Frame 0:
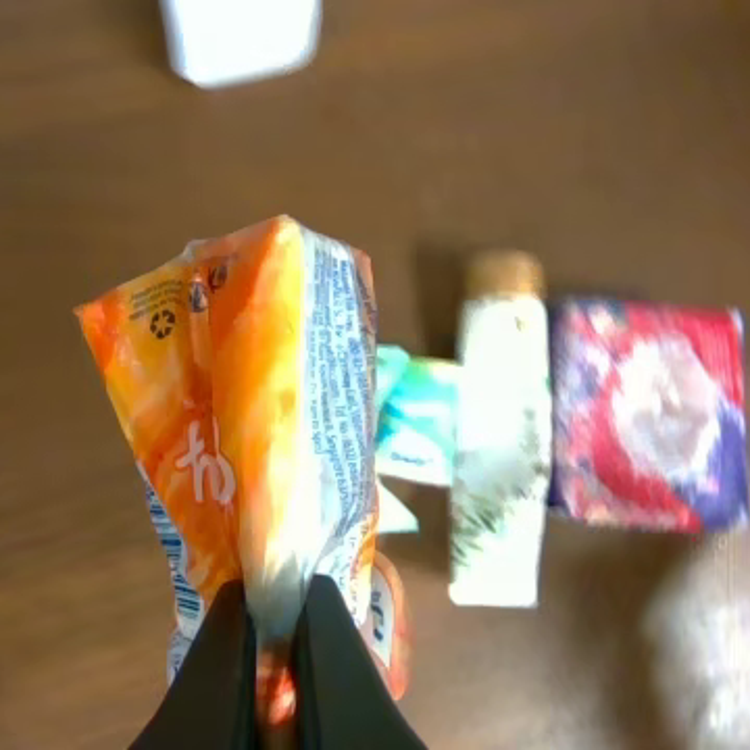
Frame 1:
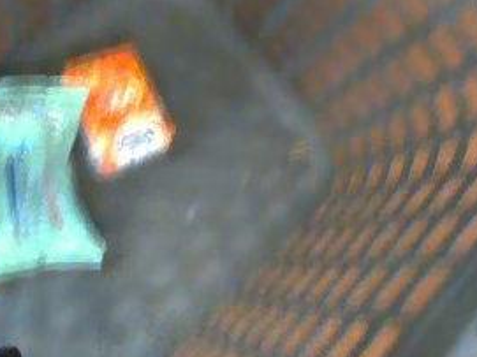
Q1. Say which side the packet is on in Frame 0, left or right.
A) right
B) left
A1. A

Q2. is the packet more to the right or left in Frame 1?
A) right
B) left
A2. B

